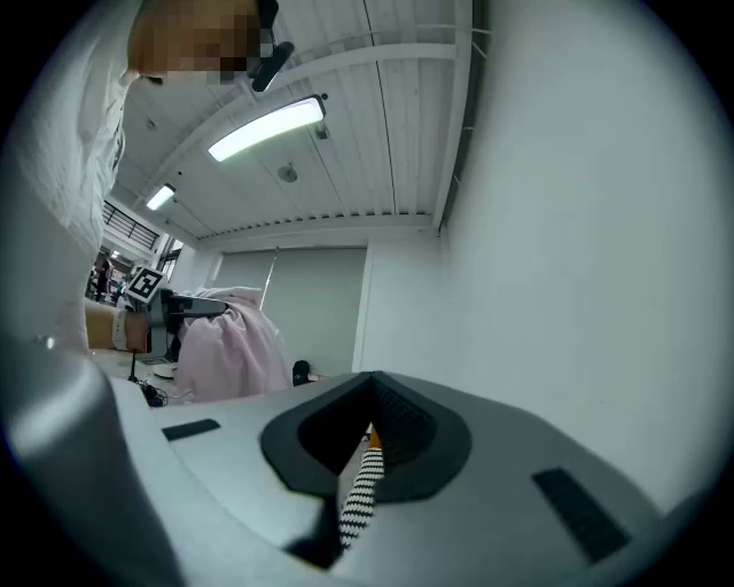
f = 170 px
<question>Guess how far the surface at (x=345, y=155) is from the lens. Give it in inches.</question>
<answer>about 57.5 inches</answer>
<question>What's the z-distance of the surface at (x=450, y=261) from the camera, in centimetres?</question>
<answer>about 186.3 centimetres</answer>
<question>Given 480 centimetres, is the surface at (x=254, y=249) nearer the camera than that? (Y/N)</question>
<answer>Y</answer>
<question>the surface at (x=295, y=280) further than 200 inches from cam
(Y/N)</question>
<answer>N</answer>
